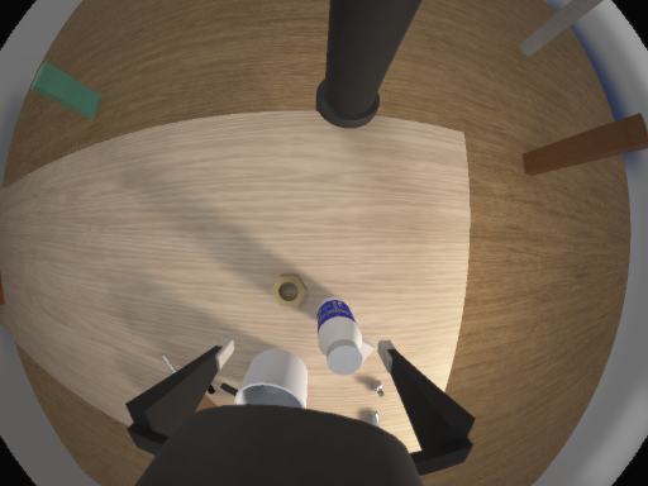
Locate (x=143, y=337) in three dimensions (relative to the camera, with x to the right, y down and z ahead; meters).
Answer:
(-0.312, 0.163, 0.298)

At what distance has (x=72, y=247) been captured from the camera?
284 millimetres

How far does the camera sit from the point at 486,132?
1.035m

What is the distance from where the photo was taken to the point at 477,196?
1.045 metres

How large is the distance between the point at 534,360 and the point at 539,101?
6.660 ft

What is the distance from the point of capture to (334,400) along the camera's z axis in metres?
0.313

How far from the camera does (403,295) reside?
0.310 meters

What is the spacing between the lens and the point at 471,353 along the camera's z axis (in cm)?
108.0

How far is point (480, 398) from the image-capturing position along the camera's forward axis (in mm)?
1103

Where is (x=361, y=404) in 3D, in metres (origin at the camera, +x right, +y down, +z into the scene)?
(0.061, 0.262, 0.315)

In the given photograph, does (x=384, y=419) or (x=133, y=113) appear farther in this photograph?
(x=133, y=113)

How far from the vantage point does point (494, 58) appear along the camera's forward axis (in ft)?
3.345

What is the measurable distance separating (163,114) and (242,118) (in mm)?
1168

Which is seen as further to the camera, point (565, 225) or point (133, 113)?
point (565, 225)

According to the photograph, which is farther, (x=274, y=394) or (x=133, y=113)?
(x=133, y=113)

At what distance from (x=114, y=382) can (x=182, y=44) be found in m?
1.793

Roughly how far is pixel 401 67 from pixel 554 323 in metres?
2.118
